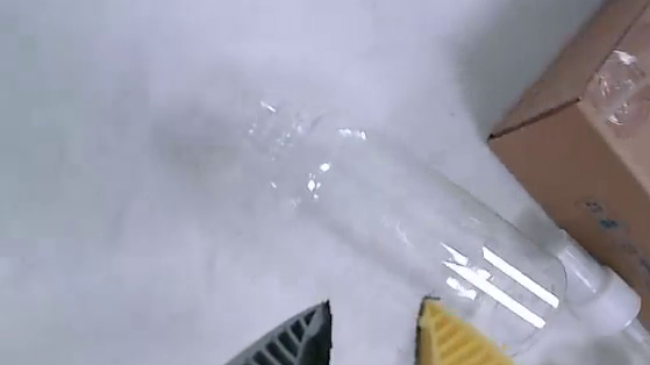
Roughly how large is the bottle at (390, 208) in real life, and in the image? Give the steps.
Physical span ≈ 14.2 cm
Opposite edges: (251, 116), (555, 316)
Span in the image = √((555 - 251)² + (316 - 116)²) = 364 px
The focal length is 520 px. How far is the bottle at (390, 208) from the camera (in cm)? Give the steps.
Depth = focal length · physical span / span in the image = 520 · 14.2 / 364 = 20.3 cm
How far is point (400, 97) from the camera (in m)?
0.203
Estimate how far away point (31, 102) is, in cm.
15.9
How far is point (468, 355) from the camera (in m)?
0.108
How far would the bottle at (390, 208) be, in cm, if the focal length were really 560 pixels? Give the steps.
Depth = focal length · physical span / span in the image = 560 · 14.2 / 364 = 21.8 cm
